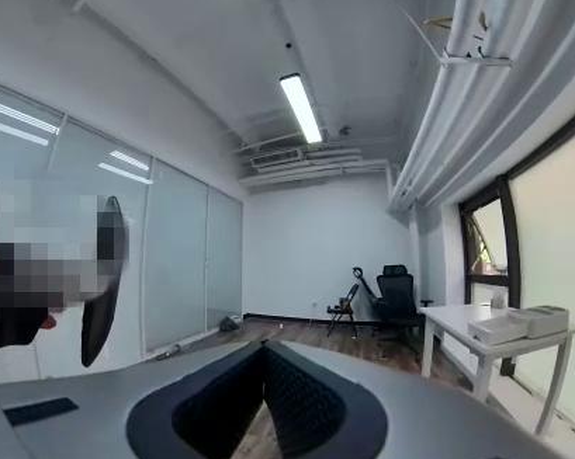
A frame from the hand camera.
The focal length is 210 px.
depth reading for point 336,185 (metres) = 3.9
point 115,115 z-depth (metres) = 1.7
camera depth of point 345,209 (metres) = 3.8
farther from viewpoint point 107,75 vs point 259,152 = point 259,152
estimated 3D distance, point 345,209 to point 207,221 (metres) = 2.4
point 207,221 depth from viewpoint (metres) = 3.1
